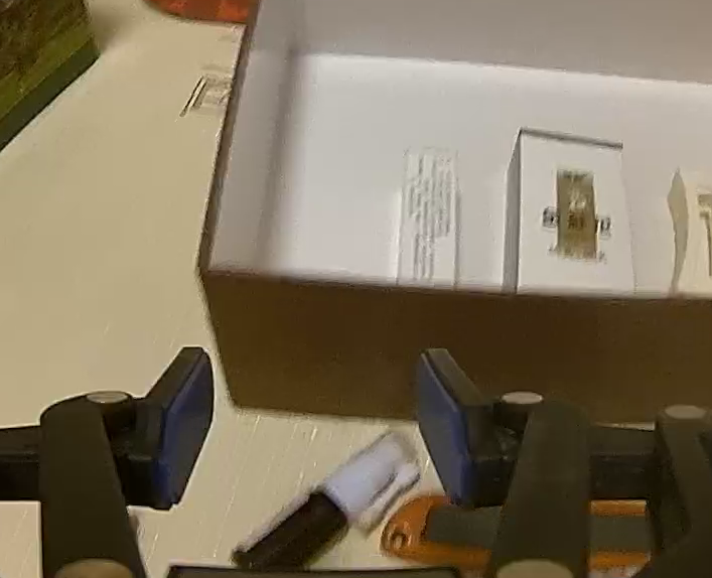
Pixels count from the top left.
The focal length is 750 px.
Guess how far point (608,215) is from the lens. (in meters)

0.37 m

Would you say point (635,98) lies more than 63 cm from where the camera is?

No

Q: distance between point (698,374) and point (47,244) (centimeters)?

33 cm

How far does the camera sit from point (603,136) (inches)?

17 in

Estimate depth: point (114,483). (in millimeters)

81 mm

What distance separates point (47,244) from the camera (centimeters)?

39 cm

